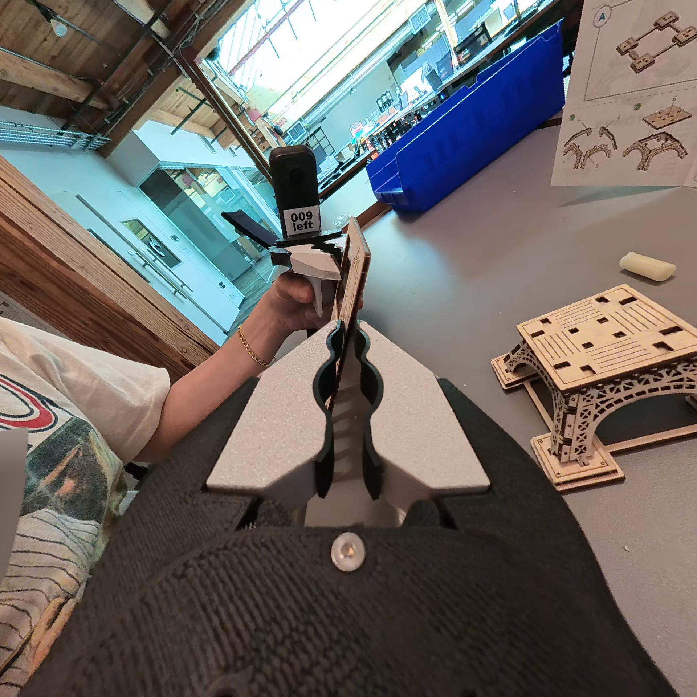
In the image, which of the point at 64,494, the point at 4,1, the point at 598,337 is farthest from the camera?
the point at 4,1

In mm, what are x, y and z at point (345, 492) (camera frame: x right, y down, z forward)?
(-2, 93, 188)

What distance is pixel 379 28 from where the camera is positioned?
4.820 meters

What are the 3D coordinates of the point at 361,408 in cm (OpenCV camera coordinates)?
(1.1, 4.8, 23.7)

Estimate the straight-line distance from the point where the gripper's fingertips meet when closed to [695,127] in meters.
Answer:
0.258

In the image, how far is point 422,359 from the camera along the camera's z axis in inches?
9.28

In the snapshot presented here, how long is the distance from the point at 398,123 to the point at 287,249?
578.2 centimetres

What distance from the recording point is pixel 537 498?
0.062m

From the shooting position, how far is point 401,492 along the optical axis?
6.9 cm

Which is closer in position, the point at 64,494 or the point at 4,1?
the point at 64,494

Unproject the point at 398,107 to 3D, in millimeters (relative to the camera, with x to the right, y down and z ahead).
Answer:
(843, -4033, 4903)

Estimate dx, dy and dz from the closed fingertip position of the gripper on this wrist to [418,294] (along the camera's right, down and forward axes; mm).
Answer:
(75, -43, 162)

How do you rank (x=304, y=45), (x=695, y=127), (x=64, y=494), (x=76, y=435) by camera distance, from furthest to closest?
(x=304, y=45) → (x=76, y=435) → (x=64, y=494) → (x=695, y=127)

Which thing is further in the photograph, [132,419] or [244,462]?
[132,419]

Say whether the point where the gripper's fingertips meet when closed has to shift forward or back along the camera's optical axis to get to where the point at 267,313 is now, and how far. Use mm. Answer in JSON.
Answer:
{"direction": "forward", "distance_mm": 205}

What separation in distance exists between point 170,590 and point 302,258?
217 mm

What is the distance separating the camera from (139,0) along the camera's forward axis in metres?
3.184

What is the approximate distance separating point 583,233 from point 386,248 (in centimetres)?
29.8

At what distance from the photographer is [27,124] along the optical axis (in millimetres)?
3383

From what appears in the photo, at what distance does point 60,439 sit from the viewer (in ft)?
0.887

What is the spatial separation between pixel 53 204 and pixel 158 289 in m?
3.633

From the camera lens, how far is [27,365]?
0.299 m

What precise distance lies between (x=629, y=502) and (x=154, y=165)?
6006 mm

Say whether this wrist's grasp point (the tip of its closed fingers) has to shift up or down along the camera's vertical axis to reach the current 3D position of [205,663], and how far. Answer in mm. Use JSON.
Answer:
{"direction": "down", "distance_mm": 56}

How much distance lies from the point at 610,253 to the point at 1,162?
3.781 ft

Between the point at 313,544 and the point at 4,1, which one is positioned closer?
the point at 313,544

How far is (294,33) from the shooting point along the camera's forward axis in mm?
4748
